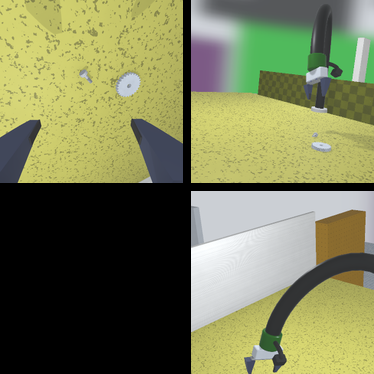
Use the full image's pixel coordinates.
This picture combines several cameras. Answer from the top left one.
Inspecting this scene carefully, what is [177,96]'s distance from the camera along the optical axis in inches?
13.45

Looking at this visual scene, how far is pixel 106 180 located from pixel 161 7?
1.727 feet

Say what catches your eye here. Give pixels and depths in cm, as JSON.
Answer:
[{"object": "bolt", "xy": [84, 74], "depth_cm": 21.0}, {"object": "gear", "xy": [126, 80], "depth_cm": 25.1}]

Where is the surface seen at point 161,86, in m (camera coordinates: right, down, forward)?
(0.165, -0.012, 0.303)

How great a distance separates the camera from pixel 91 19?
186 millimetres

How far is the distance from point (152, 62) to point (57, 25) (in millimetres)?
195

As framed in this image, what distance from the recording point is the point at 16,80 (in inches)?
7.59

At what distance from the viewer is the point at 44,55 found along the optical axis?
0.620ft

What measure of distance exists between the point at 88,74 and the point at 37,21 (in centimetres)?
11.1

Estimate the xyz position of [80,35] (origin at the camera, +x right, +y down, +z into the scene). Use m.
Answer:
(-0.017, -0.086, 0.192)

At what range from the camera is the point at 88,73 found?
0.23m

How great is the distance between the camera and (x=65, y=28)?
18.1cm

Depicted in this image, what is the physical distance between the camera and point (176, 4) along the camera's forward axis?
0.22 meters

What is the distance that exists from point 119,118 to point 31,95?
210 millimetres

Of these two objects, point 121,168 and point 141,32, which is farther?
point 121,168

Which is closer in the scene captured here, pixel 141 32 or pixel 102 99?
pixel 141 32

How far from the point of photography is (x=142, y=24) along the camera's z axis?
215mm

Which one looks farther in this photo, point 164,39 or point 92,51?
point 164,39
